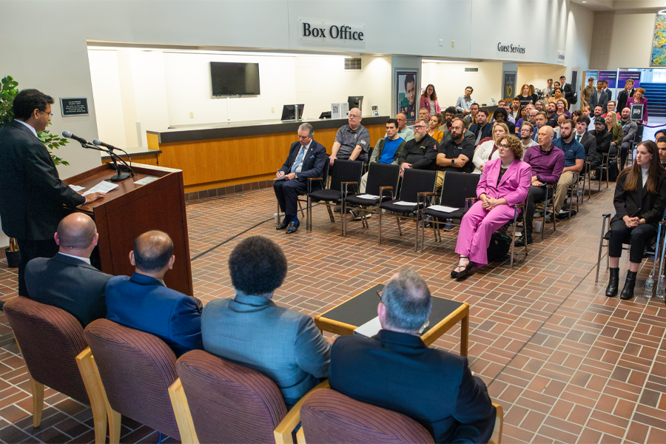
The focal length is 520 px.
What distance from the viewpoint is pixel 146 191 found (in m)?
3.58

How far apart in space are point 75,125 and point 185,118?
4.01 m

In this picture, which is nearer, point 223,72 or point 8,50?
point 8,50

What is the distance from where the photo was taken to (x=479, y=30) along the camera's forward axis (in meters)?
13.7

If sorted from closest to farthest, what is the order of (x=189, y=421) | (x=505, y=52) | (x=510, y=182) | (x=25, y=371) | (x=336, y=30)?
(x=189, y=421)
(x=25, y=371)
(x=510, y=182)
(x=336, y=30)
(x=505, y=52)

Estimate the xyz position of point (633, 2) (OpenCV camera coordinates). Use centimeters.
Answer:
(1266, -924, 2169)

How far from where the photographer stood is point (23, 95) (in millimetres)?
3521

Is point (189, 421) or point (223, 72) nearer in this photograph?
point (189, 421)

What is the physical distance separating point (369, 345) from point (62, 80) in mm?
6078

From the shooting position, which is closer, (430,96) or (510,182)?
(510,182)

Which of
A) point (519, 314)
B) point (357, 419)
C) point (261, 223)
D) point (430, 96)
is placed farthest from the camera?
point (430, 96)

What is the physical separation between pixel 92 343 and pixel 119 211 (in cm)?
141

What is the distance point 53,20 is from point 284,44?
150 inches

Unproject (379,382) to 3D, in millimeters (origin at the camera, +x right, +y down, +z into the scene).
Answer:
(152, 526, 1692)

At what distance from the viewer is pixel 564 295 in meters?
4.61

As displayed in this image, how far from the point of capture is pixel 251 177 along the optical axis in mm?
9578

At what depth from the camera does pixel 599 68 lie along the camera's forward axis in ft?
77.6

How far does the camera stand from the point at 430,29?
12.0 metres

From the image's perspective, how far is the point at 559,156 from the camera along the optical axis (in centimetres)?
632

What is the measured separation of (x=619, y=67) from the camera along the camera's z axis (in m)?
23.1

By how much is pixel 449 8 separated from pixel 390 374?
40.5 ft

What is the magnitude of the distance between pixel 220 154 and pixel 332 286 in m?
4.80

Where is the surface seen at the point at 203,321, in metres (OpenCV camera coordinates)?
(-0.52, 0.40, 2.08)
